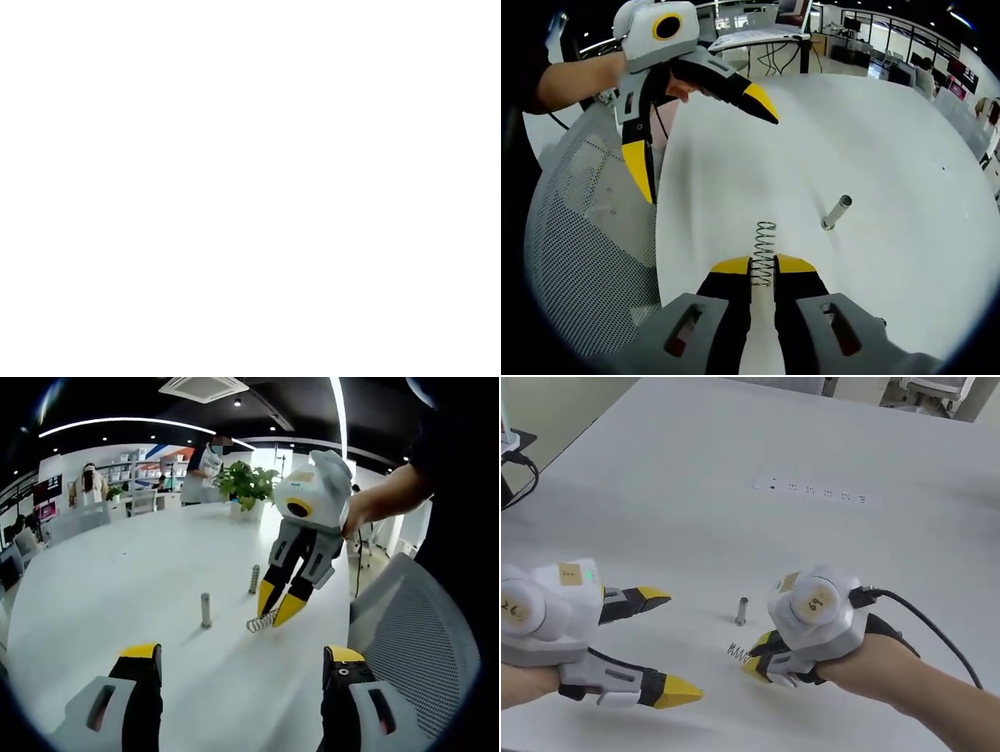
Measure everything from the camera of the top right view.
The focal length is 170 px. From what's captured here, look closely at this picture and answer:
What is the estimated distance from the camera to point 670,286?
144 millimetres

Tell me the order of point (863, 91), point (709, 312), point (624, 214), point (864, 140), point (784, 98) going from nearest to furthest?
1. point (709, 312)
2. point (624, 214)
3. point (864, 140)
4. point (784, 98)
5. point (863, 91)

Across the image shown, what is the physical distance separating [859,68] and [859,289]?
517.2 cm

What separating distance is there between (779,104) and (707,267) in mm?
337

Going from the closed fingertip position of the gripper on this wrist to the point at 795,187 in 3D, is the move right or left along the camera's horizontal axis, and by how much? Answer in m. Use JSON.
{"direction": "right", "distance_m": 0.046}

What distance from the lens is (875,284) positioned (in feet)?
0.41

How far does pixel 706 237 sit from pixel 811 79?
1.751 feet

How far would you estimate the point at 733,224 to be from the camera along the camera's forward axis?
0.19m

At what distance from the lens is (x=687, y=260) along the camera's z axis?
16.2 centimetres

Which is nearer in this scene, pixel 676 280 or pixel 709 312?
pixel 709 312

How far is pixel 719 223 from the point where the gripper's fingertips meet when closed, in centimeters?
8.1

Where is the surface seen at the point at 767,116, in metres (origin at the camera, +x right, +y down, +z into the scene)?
(0.011, -0.072, 0.165)

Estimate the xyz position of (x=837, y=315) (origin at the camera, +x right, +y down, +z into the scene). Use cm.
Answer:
(3.1, 4.9, 4.3)

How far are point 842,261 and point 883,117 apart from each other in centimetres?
38.2

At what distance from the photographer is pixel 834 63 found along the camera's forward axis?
3.11 metres

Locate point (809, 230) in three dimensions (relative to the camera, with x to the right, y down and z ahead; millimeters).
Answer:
(60, 50, 175)

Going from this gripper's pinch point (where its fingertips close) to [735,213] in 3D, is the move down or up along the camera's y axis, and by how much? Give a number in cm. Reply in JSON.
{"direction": "up", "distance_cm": 2.8}

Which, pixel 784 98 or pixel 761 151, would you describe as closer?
pixel 761 151

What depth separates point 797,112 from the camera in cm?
31.2

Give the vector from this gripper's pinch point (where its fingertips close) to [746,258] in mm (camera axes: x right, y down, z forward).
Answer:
(-11, -11, -19)

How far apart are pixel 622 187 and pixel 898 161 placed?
0.46 meters

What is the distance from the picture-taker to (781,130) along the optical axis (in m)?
0.28

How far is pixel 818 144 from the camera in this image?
252mm

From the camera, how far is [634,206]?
194 mm

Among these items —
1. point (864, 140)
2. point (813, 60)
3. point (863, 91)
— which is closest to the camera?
point (864, 140)

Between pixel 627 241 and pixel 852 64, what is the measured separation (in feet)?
18.03

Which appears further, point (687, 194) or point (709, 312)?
point (687, 194)
